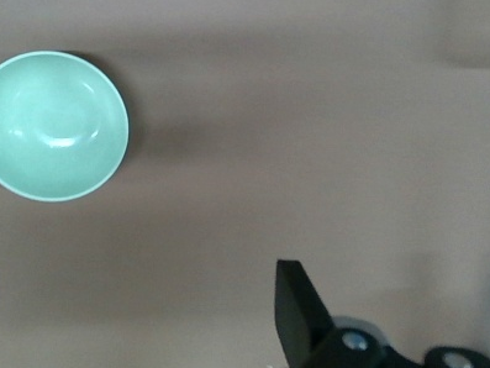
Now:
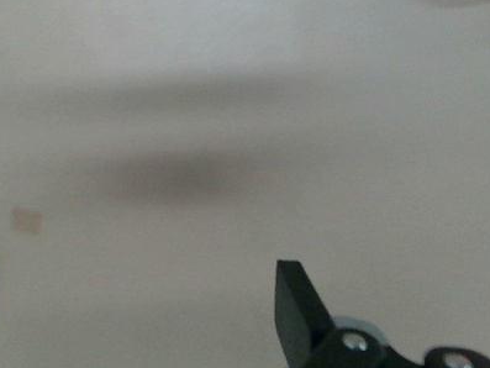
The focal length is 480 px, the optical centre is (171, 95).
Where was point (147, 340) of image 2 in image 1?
out of view
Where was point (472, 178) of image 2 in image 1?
[164, 94]
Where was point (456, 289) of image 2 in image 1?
[152, 199]
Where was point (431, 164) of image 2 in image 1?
[125, 79]
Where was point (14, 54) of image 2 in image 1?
out of view
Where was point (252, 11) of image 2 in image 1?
out of view
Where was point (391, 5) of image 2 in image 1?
out of view
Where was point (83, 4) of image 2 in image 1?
out of view
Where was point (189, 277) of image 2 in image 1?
out of view
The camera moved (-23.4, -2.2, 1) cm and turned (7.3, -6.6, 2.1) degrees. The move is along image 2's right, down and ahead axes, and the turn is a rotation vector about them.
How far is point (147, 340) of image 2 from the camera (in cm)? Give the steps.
Match in image 1: out of view, so can't triangulate
Depth ≈ 48.2 cm
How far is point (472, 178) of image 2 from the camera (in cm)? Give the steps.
Match in image 1: (164, 94)
Lens distortion: small
Corrected for the turn = (164, 94) rotated by (-7.3, 6.6, -2.1) degrees = (221, 155)
Parallax in x = 221 − 472 = -251 px
Pixels from centre = 221 − 171 = 50 px
Depth = (focal length × move right − pixels from centre × move ahead) ÷ parallax = (480 × (-23.4) − 50 × 1) ÷ (-251) = (-11232 − 50) ÷ (-251) = -11282 ÷ (-251) = 44.9 cm
